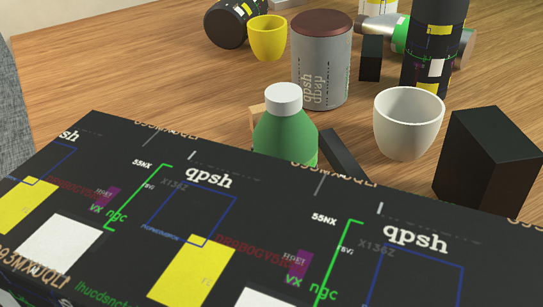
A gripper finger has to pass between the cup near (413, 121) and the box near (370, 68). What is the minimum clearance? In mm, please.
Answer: 104
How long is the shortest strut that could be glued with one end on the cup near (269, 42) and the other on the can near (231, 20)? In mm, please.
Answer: 7
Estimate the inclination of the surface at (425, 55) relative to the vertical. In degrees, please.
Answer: 0
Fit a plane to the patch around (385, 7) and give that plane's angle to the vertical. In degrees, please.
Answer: 0
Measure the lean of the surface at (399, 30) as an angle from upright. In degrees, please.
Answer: 35
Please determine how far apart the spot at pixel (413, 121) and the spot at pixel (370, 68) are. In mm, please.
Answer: 123
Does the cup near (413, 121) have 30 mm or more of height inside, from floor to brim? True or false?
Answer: true
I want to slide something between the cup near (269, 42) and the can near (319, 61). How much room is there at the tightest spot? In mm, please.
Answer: 77
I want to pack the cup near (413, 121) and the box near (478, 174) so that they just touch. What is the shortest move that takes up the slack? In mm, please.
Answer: 32
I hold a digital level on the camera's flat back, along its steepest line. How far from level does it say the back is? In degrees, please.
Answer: 49
